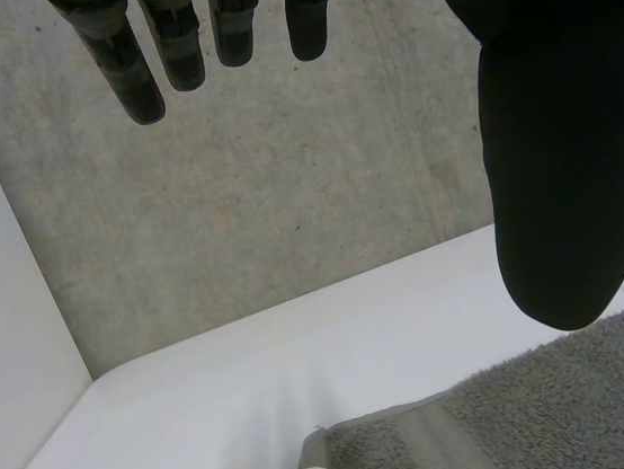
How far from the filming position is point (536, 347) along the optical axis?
1.154 ft

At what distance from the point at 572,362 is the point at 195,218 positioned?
1.626 feet

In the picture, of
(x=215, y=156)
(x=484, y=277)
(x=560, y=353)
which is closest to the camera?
(x=560, y=353)

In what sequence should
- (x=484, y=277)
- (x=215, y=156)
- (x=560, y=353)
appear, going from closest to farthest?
1. (x=560, y=353)
2. (x=484, y=277)
3. (x=215, y=156)

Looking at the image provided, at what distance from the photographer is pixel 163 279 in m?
0.647

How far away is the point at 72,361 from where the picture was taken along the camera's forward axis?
606 millimetres

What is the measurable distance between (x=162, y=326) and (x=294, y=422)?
0.352m

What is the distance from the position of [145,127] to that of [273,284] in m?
0.286

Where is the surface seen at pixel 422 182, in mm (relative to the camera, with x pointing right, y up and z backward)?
(170, 80, -673)

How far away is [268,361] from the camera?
1.622 feet

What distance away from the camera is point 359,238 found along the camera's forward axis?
26.52 inches

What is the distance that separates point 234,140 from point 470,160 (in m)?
0.358

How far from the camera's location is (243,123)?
2.064ft

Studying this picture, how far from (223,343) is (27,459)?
0.235 meters

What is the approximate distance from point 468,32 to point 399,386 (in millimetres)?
539

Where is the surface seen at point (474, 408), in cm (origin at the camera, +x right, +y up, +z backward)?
(11.6, -12.4, -31.2)

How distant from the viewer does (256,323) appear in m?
0.629

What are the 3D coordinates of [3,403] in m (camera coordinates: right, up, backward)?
(-0.314, -0.172, -0.458)

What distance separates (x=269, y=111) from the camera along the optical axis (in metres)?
0.631

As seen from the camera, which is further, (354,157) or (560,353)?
(354,157)

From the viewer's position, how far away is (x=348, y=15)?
24.57 inches

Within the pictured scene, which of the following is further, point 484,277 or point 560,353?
point 484,277

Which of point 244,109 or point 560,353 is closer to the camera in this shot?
point 560,353
